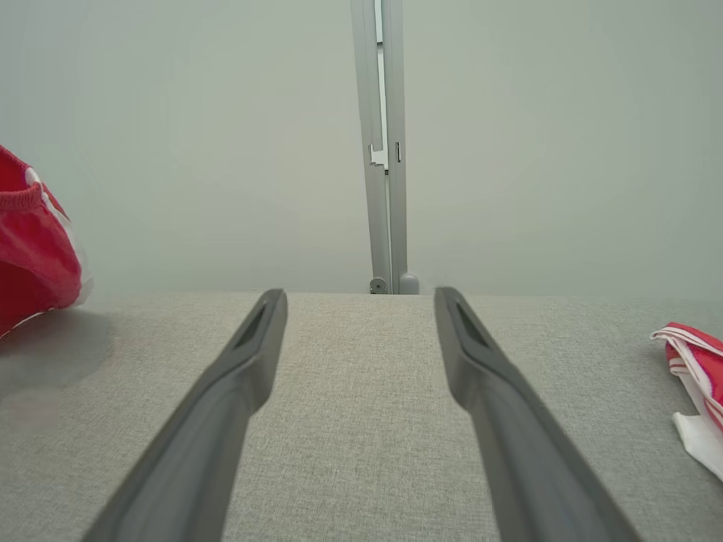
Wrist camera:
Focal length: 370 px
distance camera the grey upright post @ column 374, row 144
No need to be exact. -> I'd say 63 centimetres.
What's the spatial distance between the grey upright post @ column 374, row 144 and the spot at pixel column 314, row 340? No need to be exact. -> About 40 centimetres.
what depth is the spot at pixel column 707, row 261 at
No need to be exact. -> 61 centimetres from the camera.
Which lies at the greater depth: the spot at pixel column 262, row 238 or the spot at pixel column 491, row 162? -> My answer is the spot at pixel column 262, row 238.
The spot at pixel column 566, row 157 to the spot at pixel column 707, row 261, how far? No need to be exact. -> About 29 centimetres, straight-line.
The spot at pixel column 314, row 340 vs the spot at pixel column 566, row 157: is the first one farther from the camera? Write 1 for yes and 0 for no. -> 0
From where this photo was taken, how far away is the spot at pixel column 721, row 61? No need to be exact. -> That's 50 centimetres.
